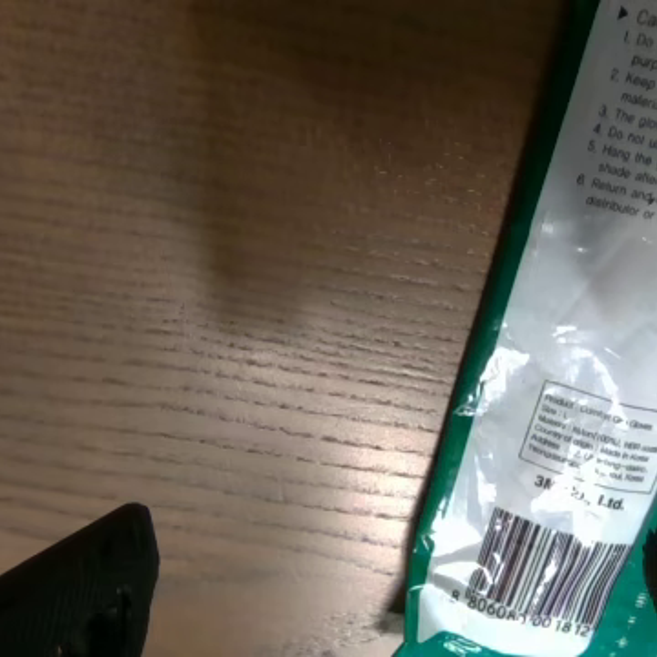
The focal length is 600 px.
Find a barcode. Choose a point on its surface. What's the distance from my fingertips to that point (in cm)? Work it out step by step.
Where the fingertips would meet: at (392, 539), depth ≈ 9.5 cm
Barcode: at (546, 573), depth ≈ 15.2 cm
Forward = object depth - fingertip depth = 15.2 - 9.5 = 5.7 cm
Right of the fingertips ≈ 3.9 cm
Down from the fingertips ≈ 2.9 cm
Straight-line distance = √(forward² + right² + down²) = √(5.7² + 3.9² + 2.9²) = 7.5 cm
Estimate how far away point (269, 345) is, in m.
0.145
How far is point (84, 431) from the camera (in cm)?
15.1
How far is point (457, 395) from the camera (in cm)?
15.0
